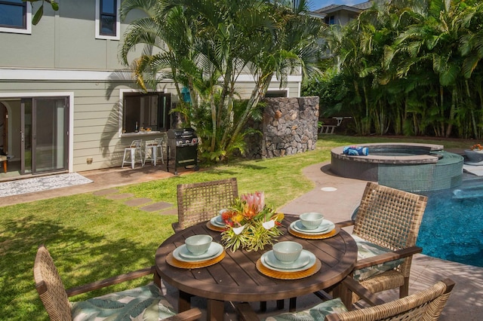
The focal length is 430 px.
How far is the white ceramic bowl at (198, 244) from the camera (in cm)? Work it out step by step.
Endpoints: (184, 241), (212, 241)
True size ≈ 21.1 cm
Size in pixels = 212 - 184 = 28 px
Distance = focal length × true size / size in pixels = 430 × 21.1 / 28 = 324.0 cm
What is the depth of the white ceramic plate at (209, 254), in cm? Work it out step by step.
Endpoints: (172, 254), (223, 250)
True size ≈ 39.4 cm
Size in pixels = √((223 - 172)² + (254 - 250)²) = 51 px
Distance = focal length × true size / size in pixels = 430 × 39.4 / 51 = 332.2 cm
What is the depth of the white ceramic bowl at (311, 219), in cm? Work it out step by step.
Endpoints: (299, 217), (323, 217)
True size ≈ 21.7 cm
Size in pixels = 323 - 299 = 24 px
Distance = focal length × true size / size in pixels = 430 × 21.7 / 24 = 388.8 cm
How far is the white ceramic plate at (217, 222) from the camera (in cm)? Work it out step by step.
Endpoints: (210, 222), (223, 222)
True size ≈ 12.7 cm
Size in pixels = 223 - 210 = 13 px
Distance = focal length × true size / size in pixels = 430 × 12.7 / 13 = 420.1 cm
